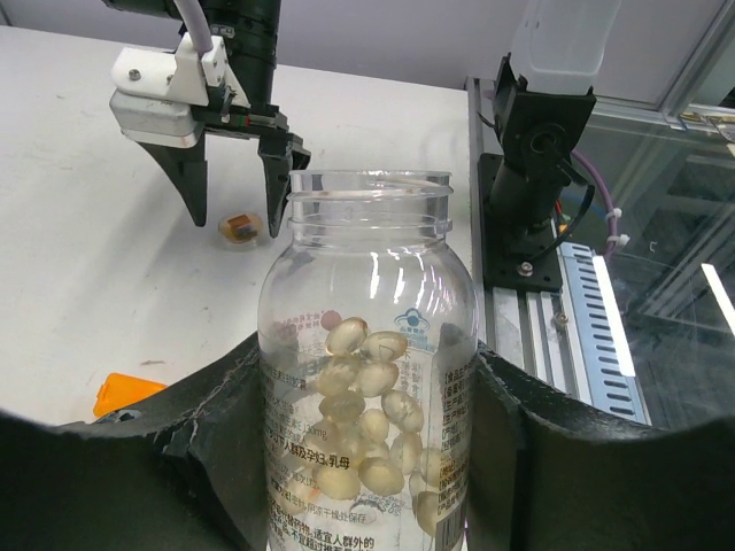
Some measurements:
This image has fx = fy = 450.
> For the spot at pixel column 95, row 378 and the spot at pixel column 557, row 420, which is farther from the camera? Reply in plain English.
Of the spot at pixel column 95, row 378 and the spot at pixel column 557, row 420, the one with the larger depth is the spot at pixel column 95, row 378.
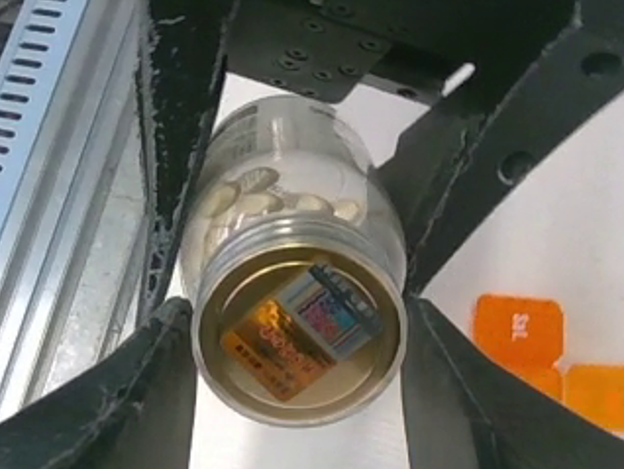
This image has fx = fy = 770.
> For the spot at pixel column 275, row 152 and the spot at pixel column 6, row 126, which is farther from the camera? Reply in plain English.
Of the spot at pixel column 275, row 152 and the spot at pixel column 6, row 126, the one with the larger depth is the spot at pixel column 6, row 126.
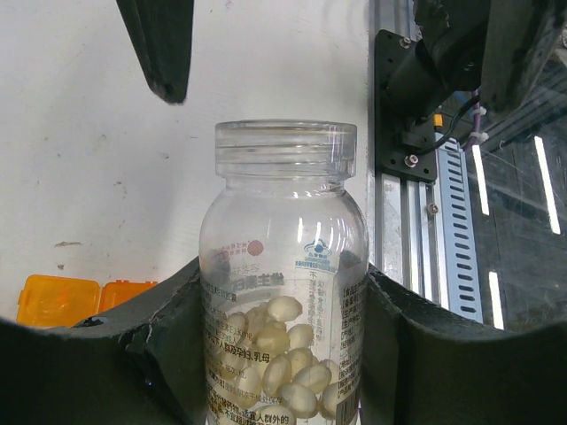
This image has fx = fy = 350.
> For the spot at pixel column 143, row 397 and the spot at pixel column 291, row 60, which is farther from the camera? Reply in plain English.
Of the spot at pixel column 143, row 397 and the spot at pixel column 291, row 60, the one with the larger depth is the spot at pixel column 291, row 60.
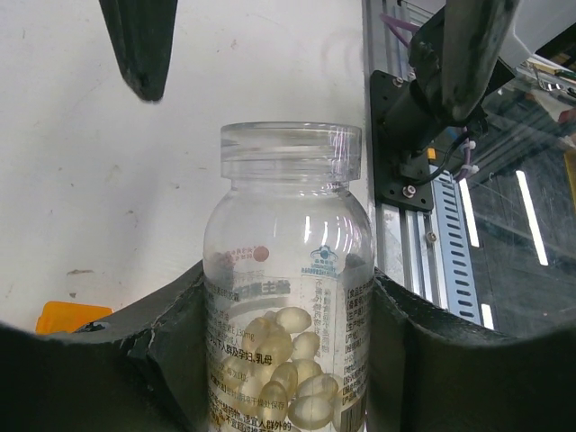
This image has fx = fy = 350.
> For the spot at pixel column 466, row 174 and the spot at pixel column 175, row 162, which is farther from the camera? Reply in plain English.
Of the spot at pixel column 466, row 174 and the spot at pixel column 175, row 162, the one with the larger depth is the spot at pixel column 466, row 174.
